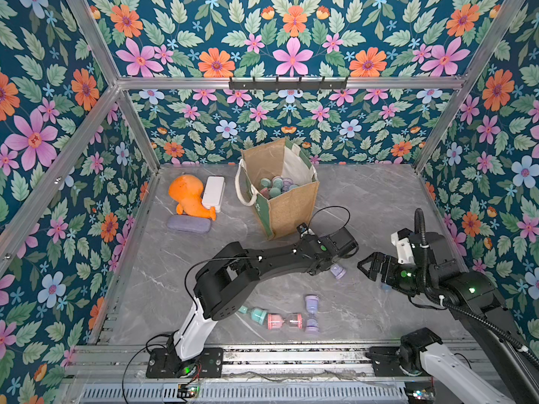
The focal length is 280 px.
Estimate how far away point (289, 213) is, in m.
0.911
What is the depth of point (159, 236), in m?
1.011
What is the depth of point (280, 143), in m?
1.003
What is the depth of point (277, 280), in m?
0.908
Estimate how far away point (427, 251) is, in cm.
54.3
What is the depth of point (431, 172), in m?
1.181
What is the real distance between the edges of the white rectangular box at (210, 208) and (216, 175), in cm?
14.6
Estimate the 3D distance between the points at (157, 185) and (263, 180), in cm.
46.0
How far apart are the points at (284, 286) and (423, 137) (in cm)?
84.2
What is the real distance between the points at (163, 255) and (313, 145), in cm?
72.9
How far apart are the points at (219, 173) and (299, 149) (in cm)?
41.6
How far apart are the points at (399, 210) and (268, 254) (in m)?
0.728
